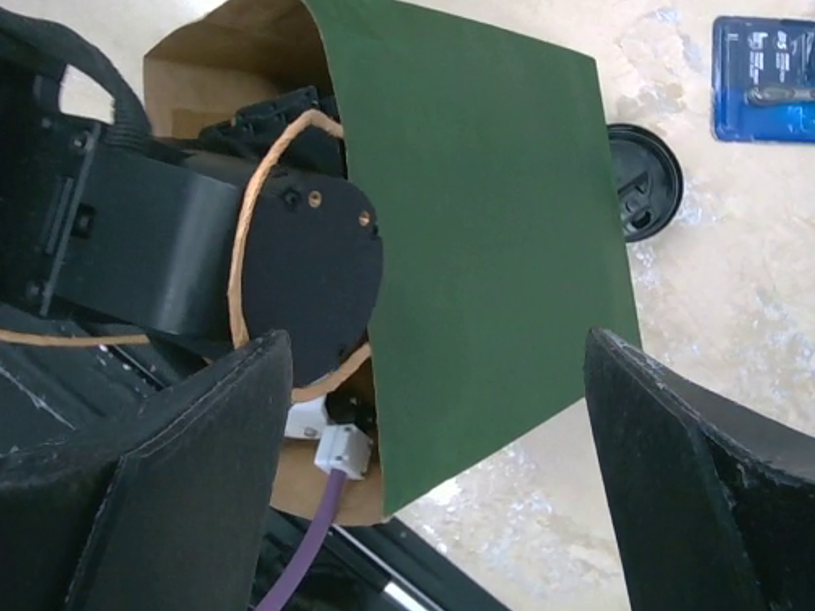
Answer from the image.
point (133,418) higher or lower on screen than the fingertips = lower
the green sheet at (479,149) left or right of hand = right
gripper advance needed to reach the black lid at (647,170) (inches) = 11.4
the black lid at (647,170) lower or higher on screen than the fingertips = higher
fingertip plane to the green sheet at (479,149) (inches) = 5.9
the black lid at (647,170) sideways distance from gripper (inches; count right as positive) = +6.3
